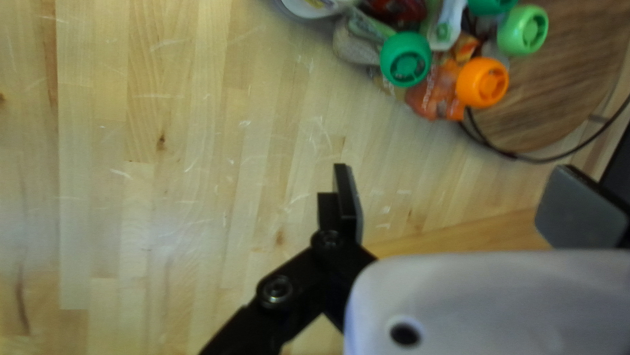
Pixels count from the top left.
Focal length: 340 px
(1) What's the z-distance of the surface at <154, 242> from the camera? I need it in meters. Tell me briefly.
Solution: The surface at <154, 242> sits 0.382 meters from the camera.
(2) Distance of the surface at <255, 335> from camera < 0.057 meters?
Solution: No
